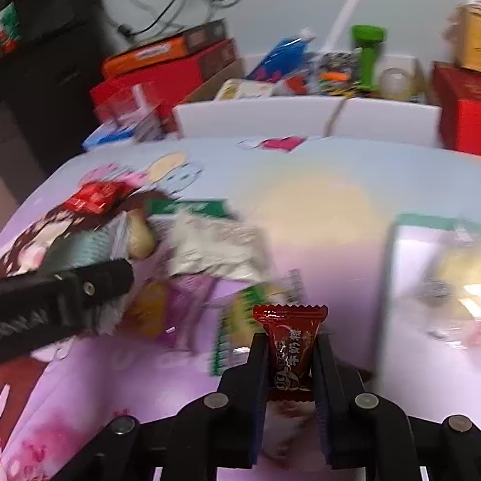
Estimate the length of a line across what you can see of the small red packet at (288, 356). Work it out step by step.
True size ≈ 3.6 cm
Edges: (288, 399), (290, 305)
Size in the image = √((290 - 288)² + (399 - 305)²) = 94 px
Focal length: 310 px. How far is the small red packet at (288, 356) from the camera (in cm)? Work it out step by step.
Depth = focal length · true size / size in the image = 310 · 3.6 / 94 = 11.9 cm
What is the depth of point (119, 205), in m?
0.342
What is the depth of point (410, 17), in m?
0.459
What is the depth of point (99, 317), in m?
0.122
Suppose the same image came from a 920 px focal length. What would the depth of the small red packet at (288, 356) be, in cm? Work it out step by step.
Depth = focal length · true size / size in the image = 920 · 3.6 / 94 = 35.2 cm
